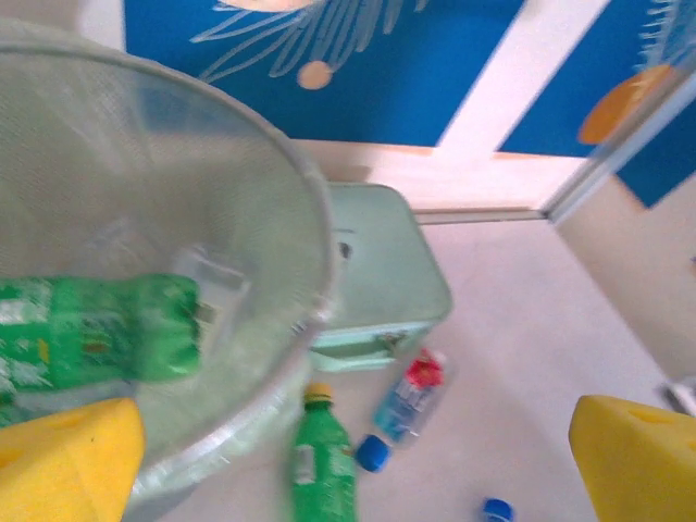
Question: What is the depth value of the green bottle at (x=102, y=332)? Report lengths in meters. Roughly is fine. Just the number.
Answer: 0.21

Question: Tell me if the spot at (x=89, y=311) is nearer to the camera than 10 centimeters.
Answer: no

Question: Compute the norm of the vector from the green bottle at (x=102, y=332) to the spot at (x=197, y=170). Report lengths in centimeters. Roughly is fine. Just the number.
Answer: 14

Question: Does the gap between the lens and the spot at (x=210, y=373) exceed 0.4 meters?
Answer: no

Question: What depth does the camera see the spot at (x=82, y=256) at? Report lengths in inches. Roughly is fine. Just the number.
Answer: 13

